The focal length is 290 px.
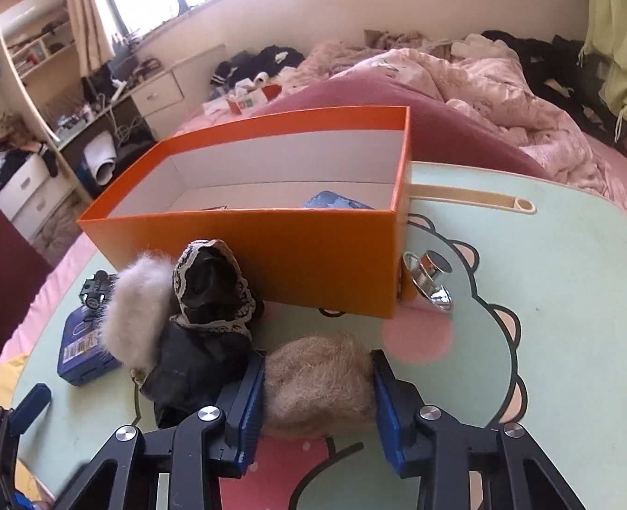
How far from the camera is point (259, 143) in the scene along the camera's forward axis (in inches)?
9.21

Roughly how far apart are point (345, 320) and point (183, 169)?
9.58 inches

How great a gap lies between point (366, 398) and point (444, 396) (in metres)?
0.048

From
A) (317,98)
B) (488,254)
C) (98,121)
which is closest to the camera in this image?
(488,254)

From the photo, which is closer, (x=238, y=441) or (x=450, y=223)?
(x=238, y=441)

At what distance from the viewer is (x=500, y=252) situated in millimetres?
156

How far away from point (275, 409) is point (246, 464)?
0.085ft

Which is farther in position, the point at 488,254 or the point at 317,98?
the point at 317,98

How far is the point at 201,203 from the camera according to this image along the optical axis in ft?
0.882

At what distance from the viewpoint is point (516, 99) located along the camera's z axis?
406 millimetres

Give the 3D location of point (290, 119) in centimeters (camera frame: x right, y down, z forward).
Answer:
(-1.9, -10.8, 21.0)

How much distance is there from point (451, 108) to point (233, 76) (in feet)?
4.106

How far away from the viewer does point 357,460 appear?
0.317 feet

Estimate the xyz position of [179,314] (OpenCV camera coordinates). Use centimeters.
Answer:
(-6.0, 2.5, 11.6)

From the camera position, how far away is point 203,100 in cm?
124.8

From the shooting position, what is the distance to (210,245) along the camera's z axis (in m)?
0.112

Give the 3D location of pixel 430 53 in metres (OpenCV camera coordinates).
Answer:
(0.431, -0.781, 0.831)

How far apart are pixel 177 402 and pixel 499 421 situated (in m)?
0.138

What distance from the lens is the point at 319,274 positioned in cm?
13.3

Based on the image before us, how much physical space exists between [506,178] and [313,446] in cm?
25.5

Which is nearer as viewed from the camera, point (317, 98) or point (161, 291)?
point (161, 291)

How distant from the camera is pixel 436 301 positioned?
135mm

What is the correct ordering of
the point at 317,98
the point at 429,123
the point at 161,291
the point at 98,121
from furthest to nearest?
the point at 98,121, the point at 317,98, the point at 429,123, the point at 161,291
